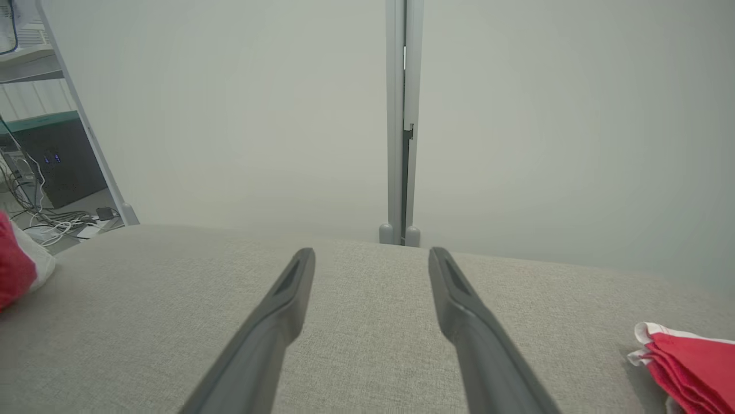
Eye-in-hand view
[request] I need to know: is the spot at (180, 205) over 200 centimetres from the camera?
[reply] No
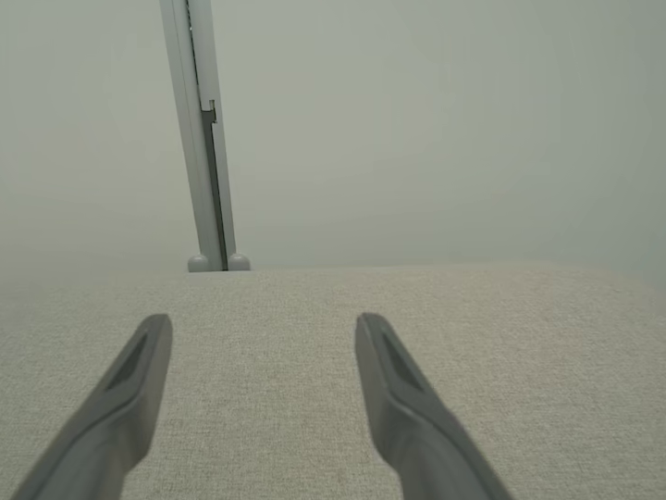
[request] I need to know: is the spot at (252, 172) over 110 centimetres from the camera?
[reply] No
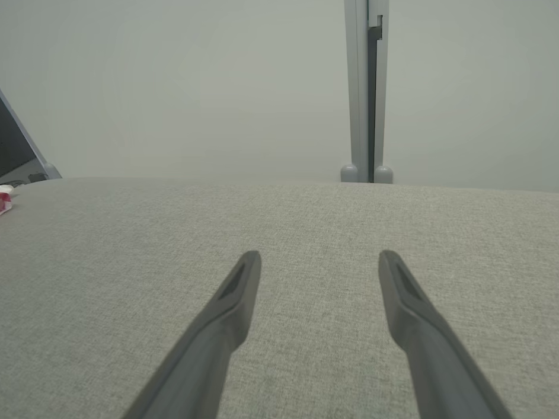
[request] I need to know: is the spot at (316, 45) over 90 centimetres from the camera?
[reply] No
